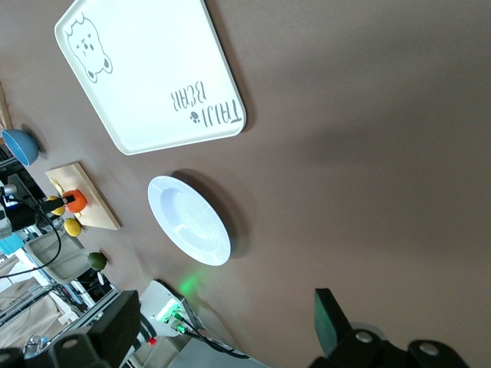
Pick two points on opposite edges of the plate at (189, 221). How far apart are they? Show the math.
Physical span ≈ 21.9 cm
Opposite edges: (150, 181), (227, 258)
Span in pixels = sqrt((227 - 150)^2 + (258 - 181)^2) = 109 px
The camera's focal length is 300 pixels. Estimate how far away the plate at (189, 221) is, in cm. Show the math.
Distance from the camera = focal length * physical span / span in pixels = 300 * 21.9 / 109 = 60.3 cm
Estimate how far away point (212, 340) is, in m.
1.025
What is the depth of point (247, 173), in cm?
46.7
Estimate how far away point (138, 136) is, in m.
0.589
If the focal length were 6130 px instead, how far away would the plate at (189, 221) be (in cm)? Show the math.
Distance from the camera = focal length * physical span / span in pixels = 6130 * 21.9 / 109 = 1231.6 cm
